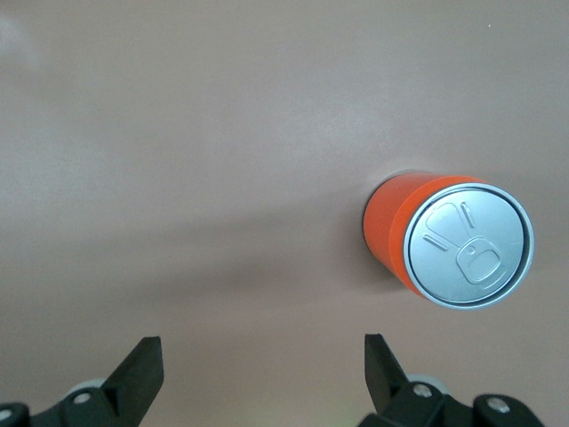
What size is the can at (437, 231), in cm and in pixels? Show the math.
Physical size ≈ 25.2 cm
Edges: (370, 197), (525, 275)
Apparent size = √((525 - 370)² + (275 - 197)²) = 174 px
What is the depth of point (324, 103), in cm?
60.4
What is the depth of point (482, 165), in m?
0.62
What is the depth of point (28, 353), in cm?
68.2
